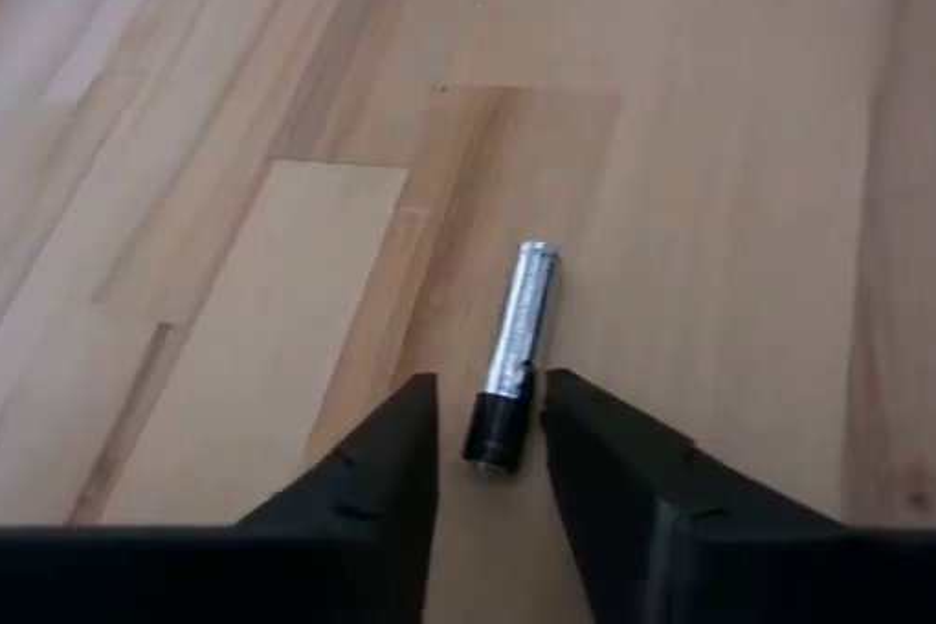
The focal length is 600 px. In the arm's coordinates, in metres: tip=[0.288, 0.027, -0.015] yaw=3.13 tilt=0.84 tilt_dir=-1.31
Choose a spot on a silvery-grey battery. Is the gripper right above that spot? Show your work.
Silvery-grey battery: pixel (500, 419)
Where the gripper would land: (488, 402)
Gap right in the image ≈ 0.002 m
Gap up in the image ≈ -0.004 m
Image right, in the arm's axes = (cos(yaw), sin(yaw)) = (cos(3.13), sin(3.13)) = (-1.000, 0.012)
Image up, in the arm's axes = (-sin(yaw), cos(yaw)) = (-0.012, -1.000)
Move = gap right * image right + gap up * image up = 0.002 * (-1.000, 0.012) + (-0.004) * (-0.012, -1.000) = (-0.002, 0.004) m
New position = tip + move = (0.288, 0.027) + (-0.002, 0.004) = (0.286, 0.031) m
Length of the move = sqrt((-0.002)^2 + 0.004^2) = 0.004 m
Lined up (within 0.02 m)? 0.004 < 0.02, so yes
